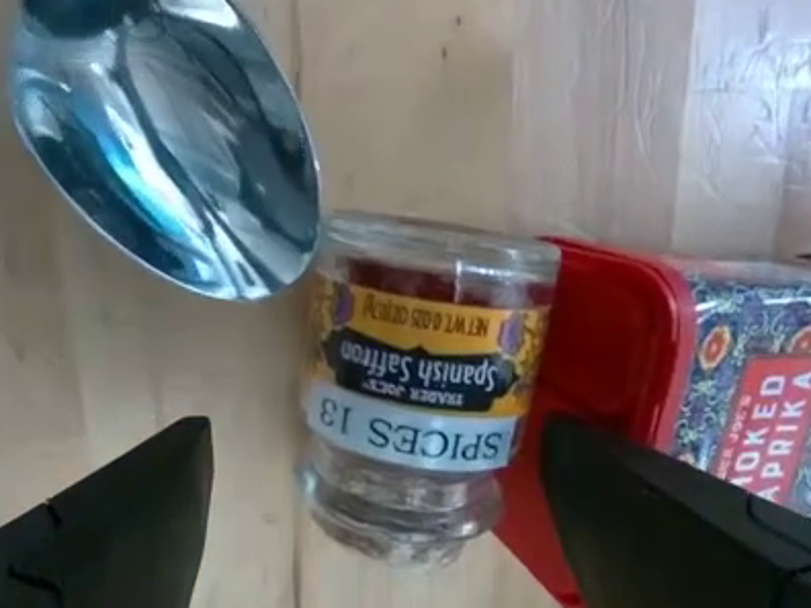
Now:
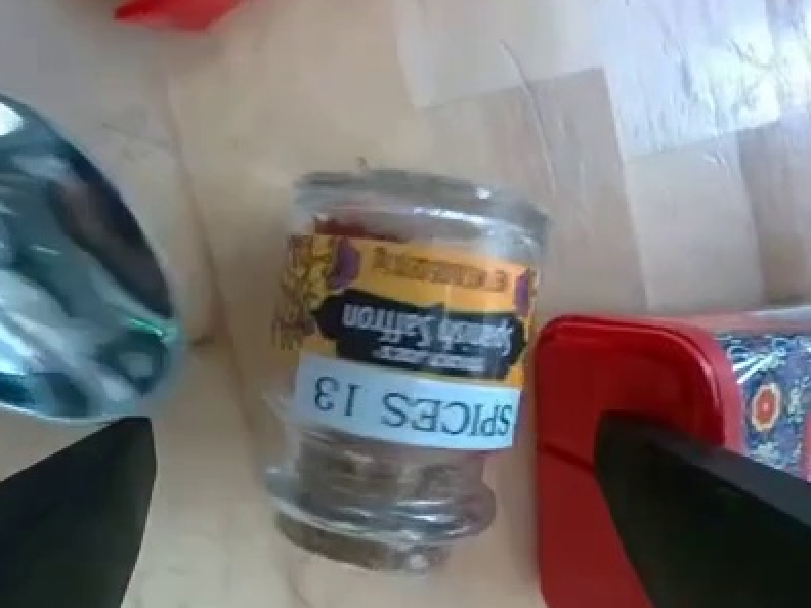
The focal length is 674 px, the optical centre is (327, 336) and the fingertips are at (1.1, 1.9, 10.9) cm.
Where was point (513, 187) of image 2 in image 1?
[587, 78]
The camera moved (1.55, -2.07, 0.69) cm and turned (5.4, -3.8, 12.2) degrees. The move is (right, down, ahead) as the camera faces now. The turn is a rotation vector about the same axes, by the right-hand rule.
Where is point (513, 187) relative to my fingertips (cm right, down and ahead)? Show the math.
In image 1: (587, 78)
Lens distortion: small
Without the rotation = (587, 78) rotated by (-5.4, 3.8, -12.2) degrees = (575, 90)
Parallax in y = 90 − 187 = -97 px
Pixels from centre = 90 − 336 = -246 px
Depth = (focal length × move down − pixels from centre × move ahead) ÷ parallax = (674 × (-2.07) − (-246) × 0.69) ÷ (-97) = (-1395.18 − (-169.74)) ÷ (-97) = -1225.44 ÷ (-97) = 12.6 cm
Right of the camera = (x − centre x) × depth ÷ focal length = (513 − 327) × 12.6 ÷ 674 = 3.5 cm
Down from the camera = (y − centre y) × depth ÷ focal length = (187 − 336) × 12.6 ÷ 674 = -2.8 cm
Offset = (right, down, depth) − fingertips = (3.5, -2.8, 12.6) − (1.1, 1.9, 10.9) = (2.4, -4.7, 1.7) cm
If I closed now, would that point be between the fingertips? no
